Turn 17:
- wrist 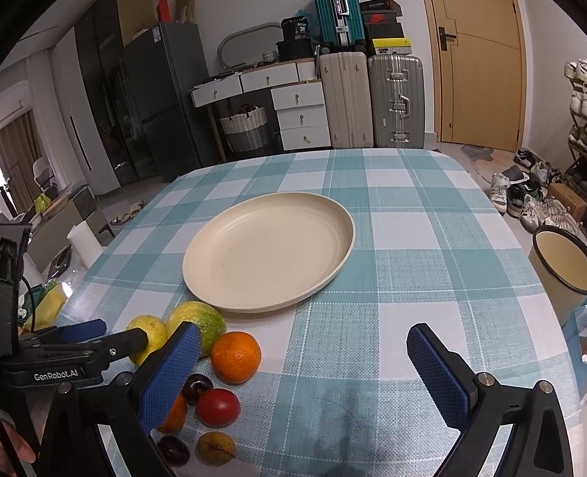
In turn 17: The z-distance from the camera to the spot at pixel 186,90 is 179.3 cm.
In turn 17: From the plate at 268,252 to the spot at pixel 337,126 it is 159.4 cm.
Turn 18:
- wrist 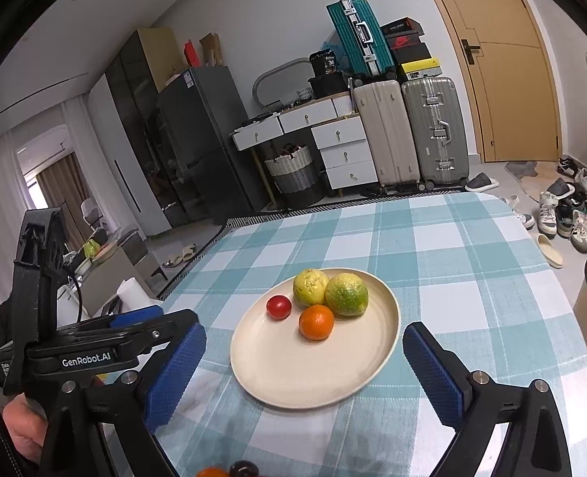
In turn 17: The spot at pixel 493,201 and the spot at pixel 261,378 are 146.1 cm apart.
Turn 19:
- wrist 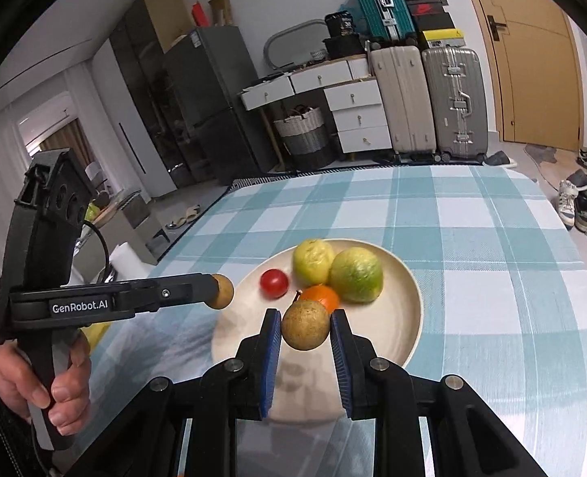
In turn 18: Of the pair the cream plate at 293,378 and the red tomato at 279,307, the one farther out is the red tomato.
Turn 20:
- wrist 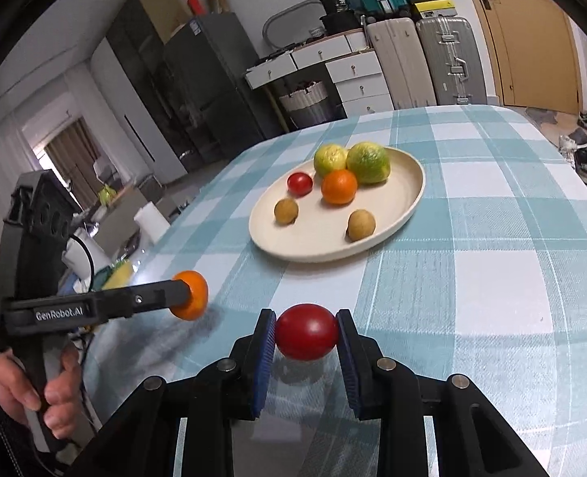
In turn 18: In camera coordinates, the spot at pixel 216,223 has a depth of 267.7 cm.
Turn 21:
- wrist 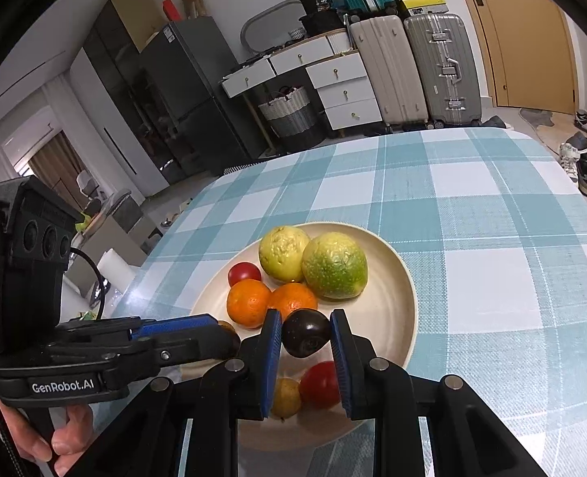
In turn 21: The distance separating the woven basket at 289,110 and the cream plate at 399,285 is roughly 176.4 cm.
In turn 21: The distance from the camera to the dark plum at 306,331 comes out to 11.2 cm.
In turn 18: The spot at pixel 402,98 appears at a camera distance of 131.5 cm.
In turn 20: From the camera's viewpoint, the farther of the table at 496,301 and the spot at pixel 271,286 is the spot at pixel 271,286.
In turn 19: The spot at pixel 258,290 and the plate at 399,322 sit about 16.4 cm from each other.
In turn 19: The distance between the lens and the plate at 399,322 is 20.9 cm.
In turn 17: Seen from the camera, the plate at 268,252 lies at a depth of 31.5 cm.
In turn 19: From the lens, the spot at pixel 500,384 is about 12.3 cm away.
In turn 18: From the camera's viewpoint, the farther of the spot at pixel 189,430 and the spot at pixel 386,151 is the spot at pixel 386,151.
